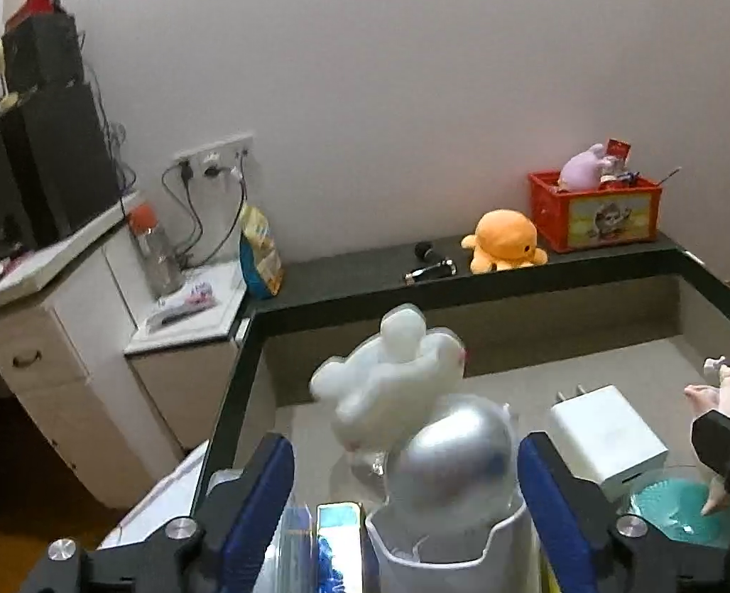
the white cup located at <455, 591> distance from viewpoint	10.0 cm
the white charger located at <608, 435> distance to camera	16.3 cm
the red crate located at <597, 207> ↔ pixel <209, 311> distance	98.1 cm
larger camera distance the red crate located at <597, 207> or the dark-rimmed table located at <242, 370>	the red crate
Euclidean distance pixel <42, 320> to the white cup located at <455, 591>	91.9 cm
